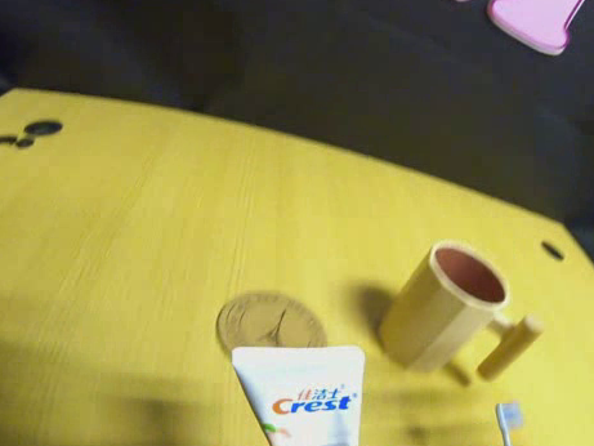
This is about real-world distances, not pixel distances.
Between pixel (357, 166) and pixel (331, 164), the distance is 4.7 cm.
Pixel (519, 29) sits 45.7 cm from the camera.
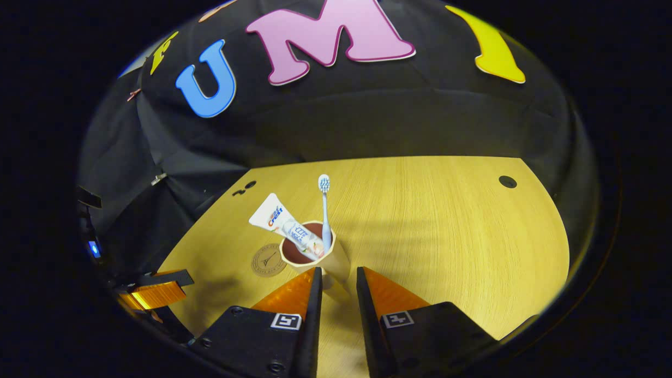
Between pixel (220, 195) and pixel (364, 87), the distance is 90.4 cm.
Pixel (447, 184) sits 31.4 cm from the camera.
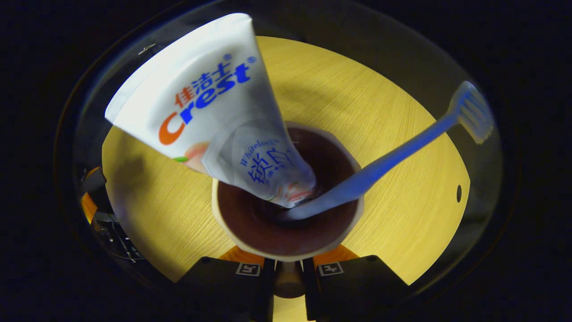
Between pixel (376, 191) and pixel (304, 72), the distance is 23.7 cm.
Pixel (383, 93) sits 18.9 cm from the camera.
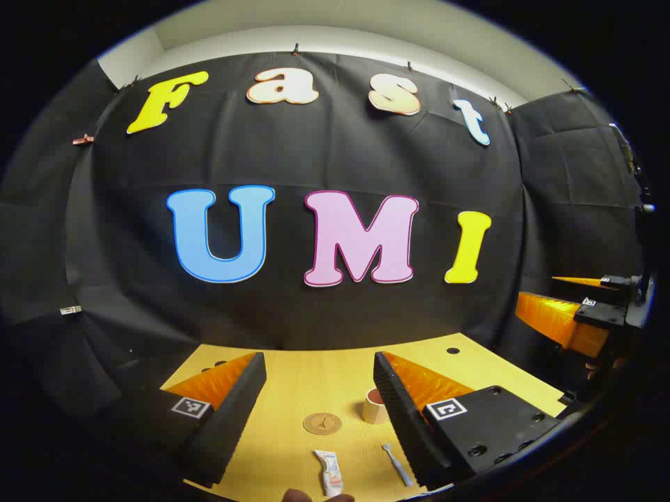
Between pixel (238, 364) and pixel (205, 123), the distance is 75.8 cm.
Pixel (440, 275) sits 74.0 cm from the camera.
